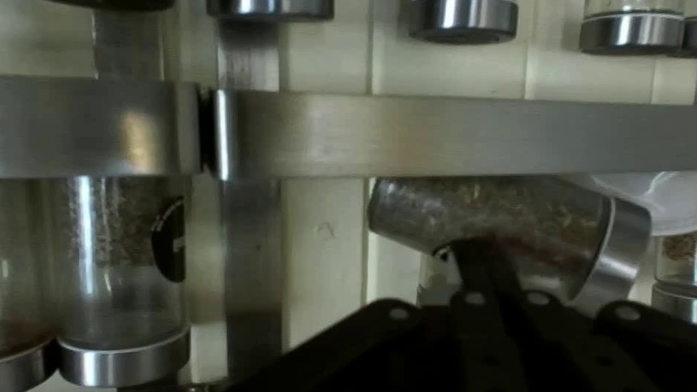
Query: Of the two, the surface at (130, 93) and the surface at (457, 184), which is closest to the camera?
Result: the surface at (130, 93)
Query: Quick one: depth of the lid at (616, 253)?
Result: 6.6 inches
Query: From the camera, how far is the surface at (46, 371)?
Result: 7.3 inches
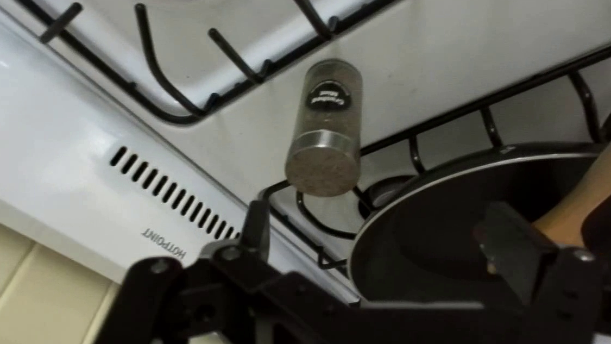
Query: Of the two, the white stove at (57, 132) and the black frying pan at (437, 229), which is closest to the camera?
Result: the white stove
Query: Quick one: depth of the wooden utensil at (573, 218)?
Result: 10.5 inches
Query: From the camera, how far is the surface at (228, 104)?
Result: 12.7 inches
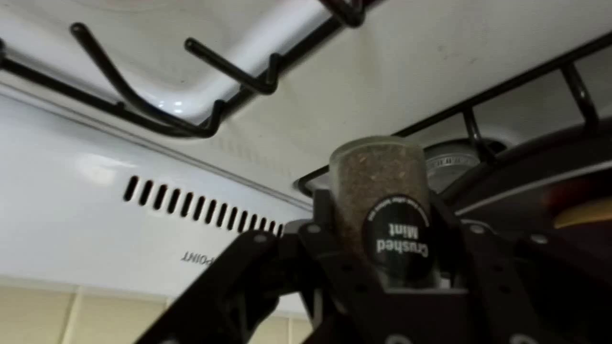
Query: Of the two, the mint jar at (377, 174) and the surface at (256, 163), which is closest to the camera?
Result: the mint jar at (377, 174)
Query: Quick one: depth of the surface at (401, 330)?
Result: 2.8 inches
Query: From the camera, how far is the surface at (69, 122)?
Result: 9.3 inches
